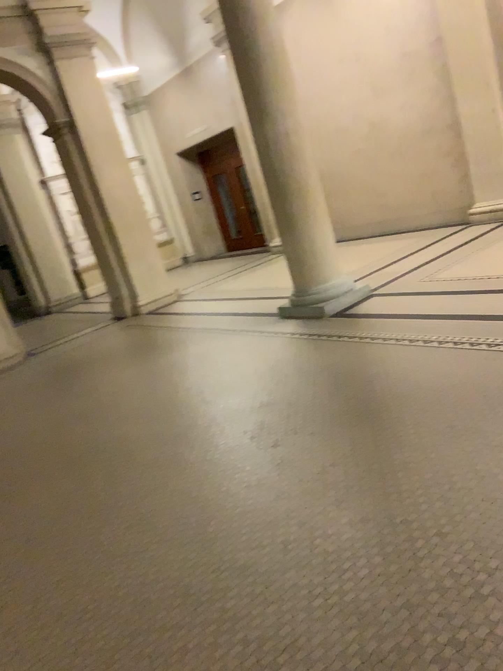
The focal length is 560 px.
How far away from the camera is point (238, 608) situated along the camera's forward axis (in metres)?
2.02

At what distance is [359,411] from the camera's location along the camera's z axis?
329 centimetres

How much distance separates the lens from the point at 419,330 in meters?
4.29

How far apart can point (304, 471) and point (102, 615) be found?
1.13 meters

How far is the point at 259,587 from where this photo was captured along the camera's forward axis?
2088mm

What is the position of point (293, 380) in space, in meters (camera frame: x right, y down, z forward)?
(0.32, 0.38, 4.10)

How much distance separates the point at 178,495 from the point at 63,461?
1272 mm

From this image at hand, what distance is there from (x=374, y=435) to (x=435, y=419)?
12.7 inches

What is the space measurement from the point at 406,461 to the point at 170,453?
4.89ft

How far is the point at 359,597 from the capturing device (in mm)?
1903

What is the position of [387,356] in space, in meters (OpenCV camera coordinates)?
(0.98, 0.20, 3.99)

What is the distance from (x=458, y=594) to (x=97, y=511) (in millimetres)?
1928

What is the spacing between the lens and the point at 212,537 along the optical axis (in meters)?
2.48

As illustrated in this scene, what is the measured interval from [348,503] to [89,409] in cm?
295

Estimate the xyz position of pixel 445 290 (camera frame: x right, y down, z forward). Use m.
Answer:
(1.75, -0.33, 5.00)

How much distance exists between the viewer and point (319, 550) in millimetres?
2191

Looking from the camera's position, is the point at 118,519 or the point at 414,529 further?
the point at 118,519

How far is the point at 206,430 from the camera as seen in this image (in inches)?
144

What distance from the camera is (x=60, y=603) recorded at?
2.34m
